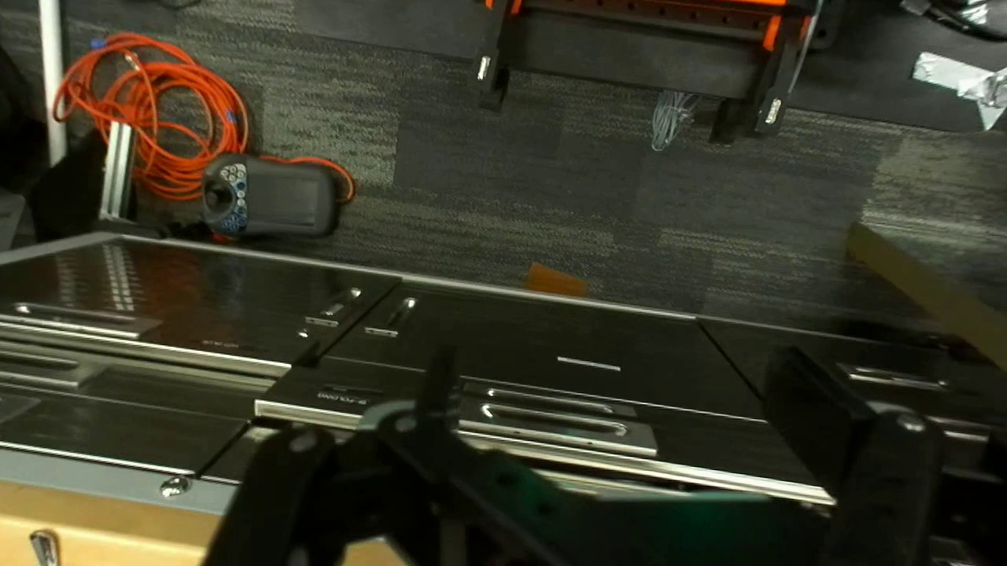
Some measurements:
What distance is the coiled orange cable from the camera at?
The depth is 1240 mm.

